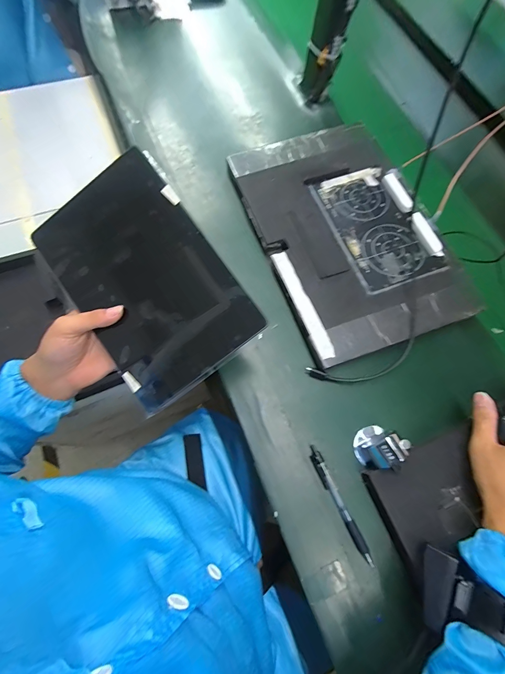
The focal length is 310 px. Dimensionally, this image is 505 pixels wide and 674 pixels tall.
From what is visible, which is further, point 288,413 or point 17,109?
point 17,109

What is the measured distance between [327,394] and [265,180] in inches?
13.94

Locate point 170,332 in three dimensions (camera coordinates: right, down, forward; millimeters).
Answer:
(-90, -5, 338)

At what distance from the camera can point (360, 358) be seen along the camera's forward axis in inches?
16.37

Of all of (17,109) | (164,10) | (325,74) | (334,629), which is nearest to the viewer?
(334,629)

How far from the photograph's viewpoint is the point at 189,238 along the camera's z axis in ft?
1.101

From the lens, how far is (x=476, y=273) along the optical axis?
0.480 m

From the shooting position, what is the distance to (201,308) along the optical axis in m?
0.334

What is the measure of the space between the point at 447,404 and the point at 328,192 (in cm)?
35.9

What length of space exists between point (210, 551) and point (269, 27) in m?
0.980

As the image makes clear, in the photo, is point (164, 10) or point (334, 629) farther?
point (164, 10)

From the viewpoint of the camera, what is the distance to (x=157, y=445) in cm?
56.1

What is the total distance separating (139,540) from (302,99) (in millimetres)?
762

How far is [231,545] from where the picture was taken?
0.413 metres

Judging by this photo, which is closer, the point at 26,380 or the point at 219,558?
the point at 26,380

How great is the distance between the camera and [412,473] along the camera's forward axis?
375 mm

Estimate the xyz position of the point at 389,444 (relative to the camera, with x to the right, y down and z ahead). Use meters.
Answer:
(0.159, 0.125, 0.358)

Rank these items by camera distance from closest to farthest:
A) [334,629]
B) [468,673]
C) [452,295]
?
[468,673] < [334,629] < [452,295]

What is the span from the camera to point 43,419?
0.358 metres

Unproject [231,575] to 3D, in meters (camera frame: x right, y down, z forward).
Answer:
(-0.026, 0.299, 0.387)

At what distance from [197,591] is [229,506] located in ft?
0.637

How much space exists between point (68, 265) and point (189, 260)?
0.144 metres

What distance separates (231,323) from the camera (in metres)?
0.330
